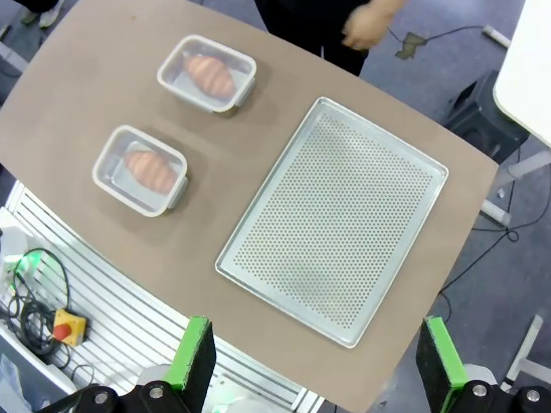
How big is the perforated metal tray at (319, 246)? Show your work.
Physical size ≈ 40.7 cm
Edges: (282, 309), (386, 131)
Apparent size = √((386 - 282)² + (309 - 131)²) = 206 px
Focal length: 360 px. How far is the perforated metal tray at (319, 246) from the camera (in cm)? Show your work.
Depth = focal length × physical size / apparent size = 360 × 40.7 / 206 = 71.1 cm
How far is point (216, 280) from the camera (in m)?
0.674
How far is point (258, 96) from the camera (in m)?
0.717
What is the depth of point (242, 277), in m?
0.675
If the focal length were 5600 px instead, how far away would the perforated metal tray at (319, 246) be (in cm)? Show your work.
Depth = focal length × physical size / apparent size = 5600 × 40.7 / 206 = 1106.4 cm
